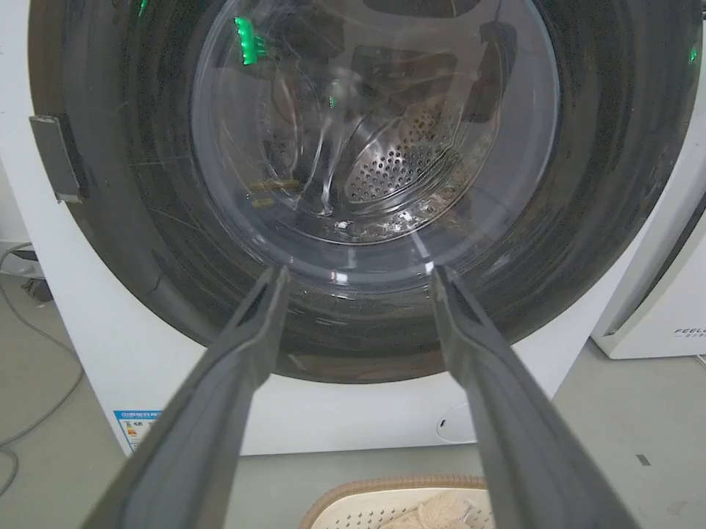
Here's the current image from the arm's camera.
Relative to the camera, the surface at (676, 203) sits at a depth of 606 mm.
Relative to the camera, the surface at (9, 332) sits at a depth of 748 mm.
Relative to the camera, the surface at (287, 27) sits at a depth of 275 mm.
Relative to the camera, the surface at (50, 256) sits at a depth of 332 mm.
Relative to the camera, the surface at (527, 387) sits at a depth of 60 mm.
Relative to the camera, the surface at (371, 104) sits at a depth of 326 mm.
